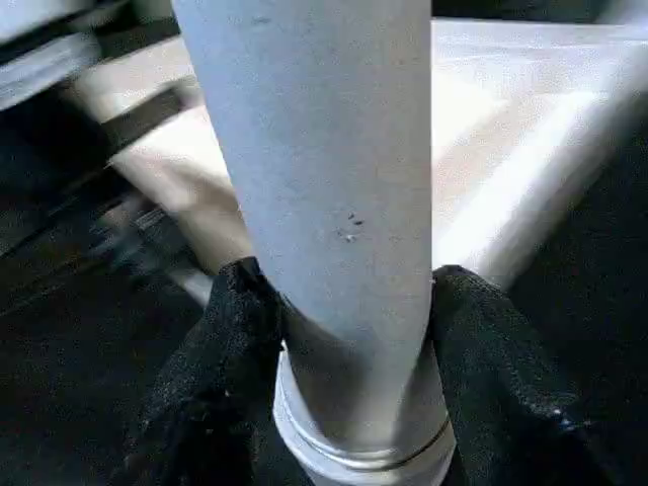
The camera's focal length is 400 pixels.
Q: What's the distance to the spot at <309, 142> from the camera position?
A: 0.062 meters
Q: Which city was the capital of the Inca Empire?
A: Cusco, in what is now Peru, was the capital of the Inca Empire.
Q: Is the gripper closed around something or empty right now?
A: The two dark fingers are positioned on either side of a pale tube, as if holding it.
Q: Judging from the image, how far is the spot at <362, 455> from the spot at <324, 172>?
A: 0.081 meters
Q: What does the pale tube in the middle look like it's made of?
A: Painted metal or plastic
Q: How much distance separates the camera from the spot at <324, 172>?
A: 0.064 meters
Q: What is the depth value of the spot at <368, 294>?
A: 0.078 meters
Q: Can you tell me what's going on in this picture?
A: A pale, smooth tube with a ringed end sits between two dark gripper fingers, against a blurry background of light and dark shapes.
